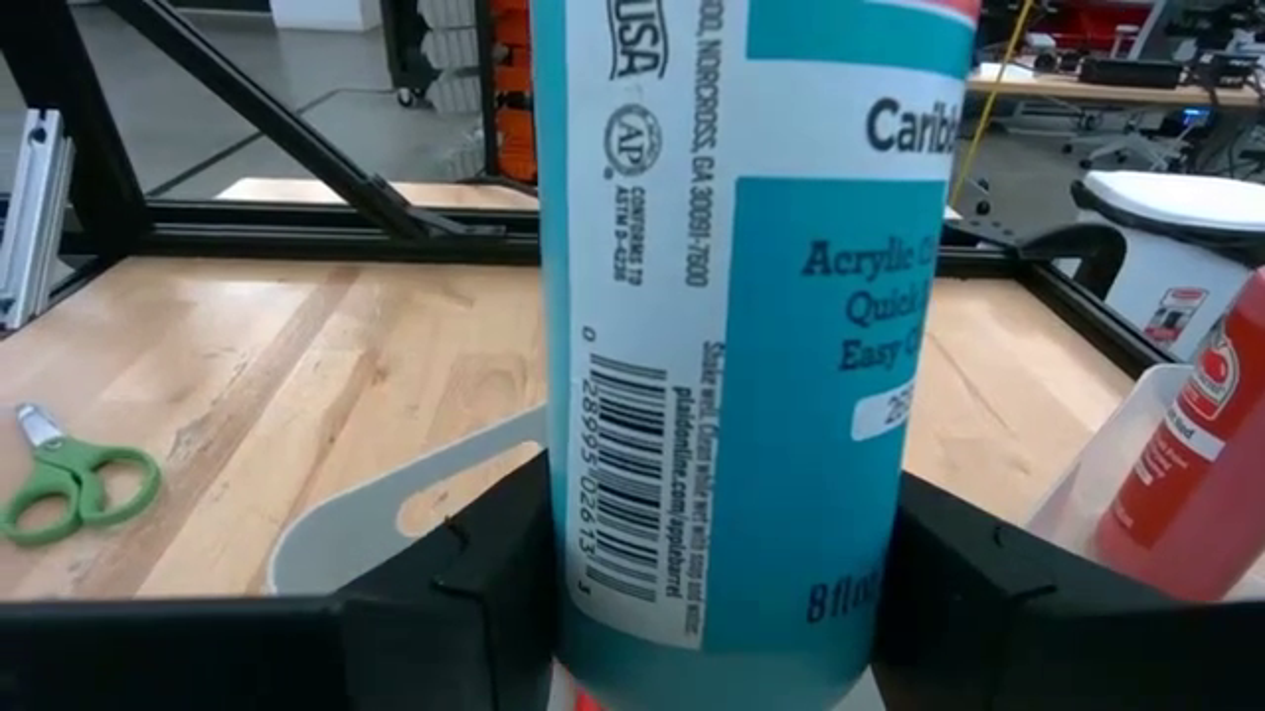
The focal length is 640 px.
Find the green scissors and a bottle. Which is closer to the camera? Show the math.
Green scissors: at (64, 476), depth: about 29.3 cm
Bottle: at (748, 121), depth: about 5.6 cm
Depths: 5.6 < 29.3
Closer: bottle
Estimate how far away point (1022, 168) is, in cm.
363.3
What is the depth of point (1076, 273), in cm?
52.6
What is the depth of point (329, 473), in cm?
31.2
